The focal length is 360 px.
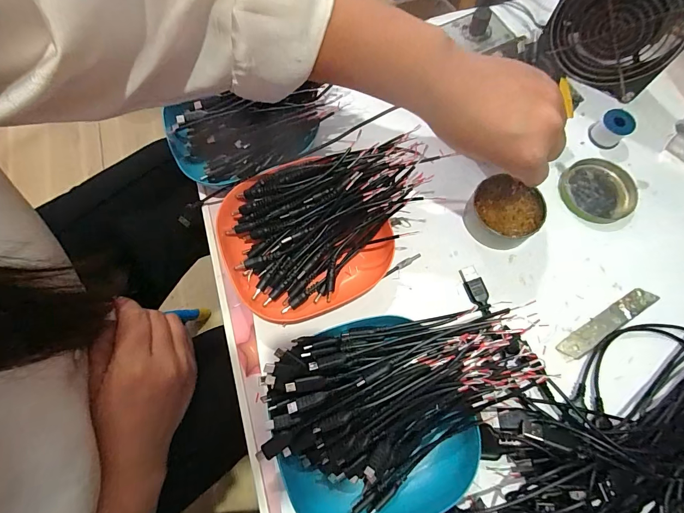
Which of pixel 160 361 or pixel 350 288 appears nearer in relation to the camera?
pixel 160 361

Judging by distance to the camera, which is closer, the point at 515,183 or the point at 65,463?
the point at 65,463

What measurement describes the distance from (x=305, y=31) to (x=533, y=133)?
0.530 feet

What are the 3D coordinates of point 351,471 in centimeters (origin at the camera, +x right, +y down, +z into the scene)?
(0.7, 15.4, 25.9)

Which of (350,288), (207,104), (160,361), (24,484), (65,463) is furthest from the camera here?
(207,104)

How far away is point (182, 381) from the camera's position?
28.8cm

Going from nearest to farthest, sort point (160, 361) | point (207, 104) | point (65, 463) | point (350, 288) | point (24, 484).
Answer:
1. point (24, 484)
2. point (65, 463)
3. point (160, 361)
4. point (350, 288)
5. point (207, 104)

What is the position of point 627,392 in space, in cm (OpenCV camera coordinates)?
(23.0, 10.9, 29.0)

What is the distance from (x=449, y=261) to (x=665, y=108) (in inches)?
11.84

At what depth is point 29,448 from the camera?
0.705 ft

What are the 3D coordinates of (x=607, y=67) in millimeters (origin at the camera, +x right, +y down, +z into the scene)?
(277, -196, 375)

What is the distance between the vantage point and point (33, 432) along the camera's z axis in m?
0.219

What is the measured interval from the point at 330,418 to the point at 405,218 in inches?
7.44

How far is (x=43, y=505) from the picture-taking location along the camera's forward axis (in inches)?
8.27

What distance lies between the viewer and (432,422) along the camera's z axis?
0.258 meters

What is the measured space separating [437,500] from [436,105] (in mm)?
269

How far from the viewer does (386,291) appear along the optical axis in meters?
0.321

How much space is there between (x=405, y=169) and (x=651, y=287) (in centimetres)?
24.3

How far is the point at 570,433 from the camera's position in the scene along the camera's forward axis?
257 mm

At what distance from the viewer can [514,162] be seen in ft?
0.809

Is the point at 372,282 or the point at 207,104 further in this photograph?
the point at 207,104

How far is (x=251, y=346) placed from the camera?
30.6cm

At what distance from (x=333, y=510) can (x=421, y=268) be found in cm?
20.0
